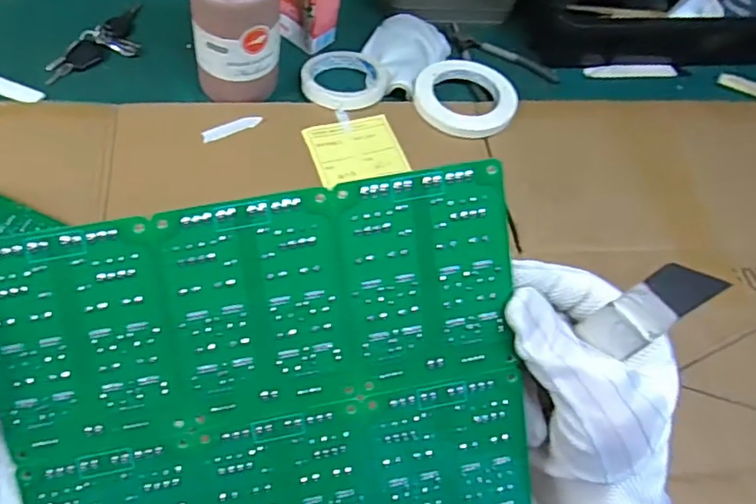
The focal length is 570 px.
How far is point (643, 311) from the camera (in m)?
0.212
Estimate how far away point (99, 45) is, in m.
0.670
